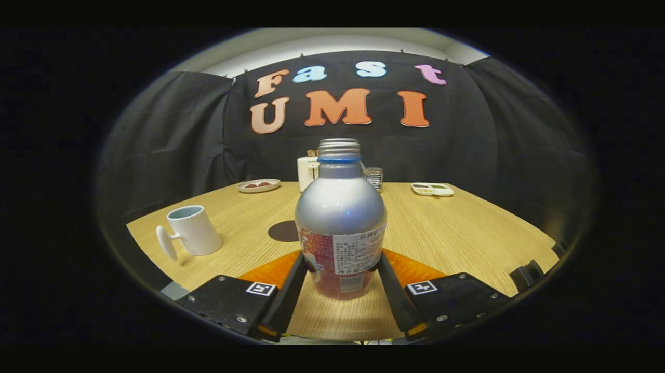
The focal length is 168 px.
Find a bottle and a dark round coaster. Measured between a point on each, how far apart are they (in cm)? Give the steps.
Bottle: pixel (340, 228), depth ≈ 9.7 cm
Dark round coaster: pixel (283, 231), depth ≈ 33.8 cm
Gap across the image ≈ 14.2 cm
Depth gap = 33.8 − 9.7 = 24.1 cm
Total distance = √(gap across the image² + depth gap²) = √(14.2² + 24.1²) = 28.0 cm
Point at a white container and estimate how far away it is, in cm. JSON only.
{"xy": [306, 173], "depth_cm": 66.7}
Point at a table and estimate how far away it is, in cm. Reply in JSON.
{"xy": [467, 233], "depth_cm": 26.1}
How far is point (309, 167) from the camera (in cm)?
65.2
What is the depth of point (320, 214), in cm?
10.0
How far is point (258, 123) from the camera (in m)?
0.969
